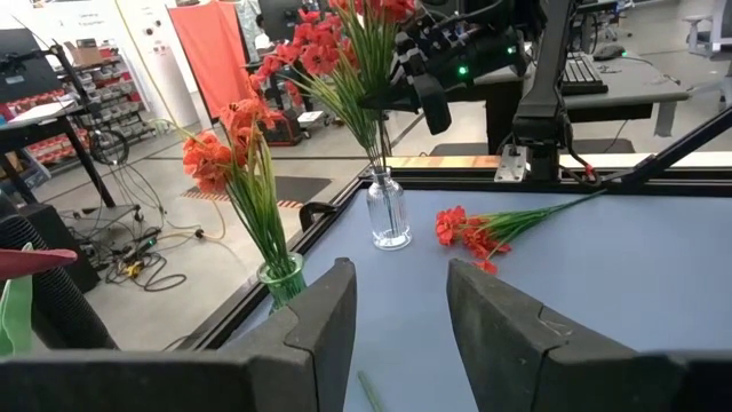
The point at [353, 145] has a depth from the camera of 370.2cm.
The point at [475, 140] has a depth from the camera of 308.2cm.
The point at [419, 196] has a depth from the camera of 74.2cm.
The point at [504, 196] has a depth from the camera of 67.7cm.
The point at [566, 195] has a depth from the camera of 64.0cm.
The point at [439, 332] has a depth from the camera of 43.5cm.
